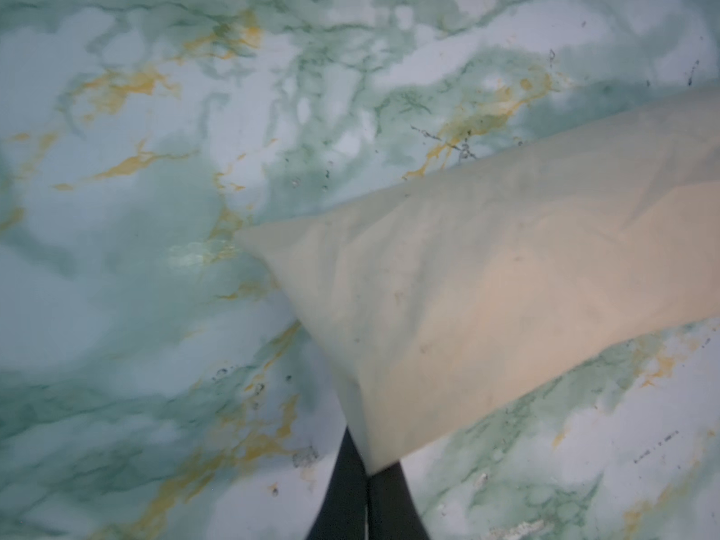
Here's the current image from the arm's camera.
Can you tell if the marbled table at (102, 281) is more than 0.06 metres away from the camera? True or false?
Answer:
true
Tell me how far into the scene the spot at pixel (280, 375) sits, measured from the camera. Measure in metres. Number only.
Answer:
0.112
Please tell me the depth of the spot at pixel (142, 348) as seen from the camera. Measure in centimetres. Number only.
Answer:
10.3
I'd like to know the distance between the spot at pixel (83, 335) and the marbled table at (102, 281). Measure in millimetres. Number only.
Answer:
17
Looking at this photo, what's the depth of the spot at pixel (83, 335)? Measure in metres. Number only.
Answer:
0.100
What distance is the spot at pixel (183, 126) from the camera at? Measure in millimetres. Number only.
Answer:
99
